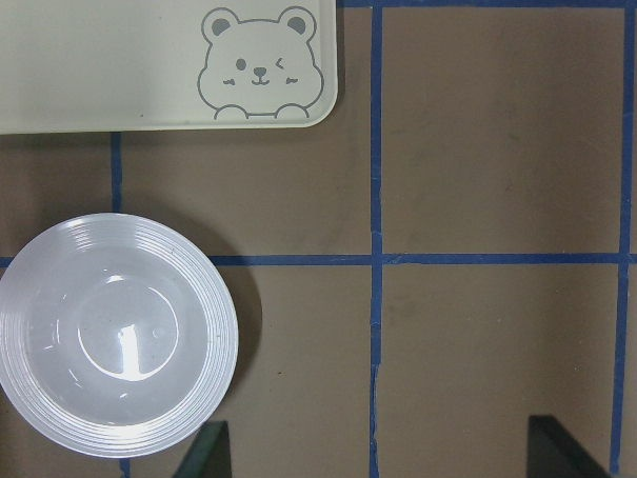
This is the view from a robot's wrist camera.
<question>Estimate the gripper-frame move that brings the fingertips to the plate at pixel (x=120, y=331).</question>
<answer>left: 22.3 centimetres; down: 5.2 centimetres; forward: 30.5 centimetres</answer>
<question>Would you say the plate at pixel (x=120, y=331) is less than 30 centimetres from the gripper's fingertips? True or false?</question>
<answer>false</answer>
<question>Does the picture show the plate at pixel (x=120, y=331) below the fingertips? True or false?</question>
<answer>false</answer>
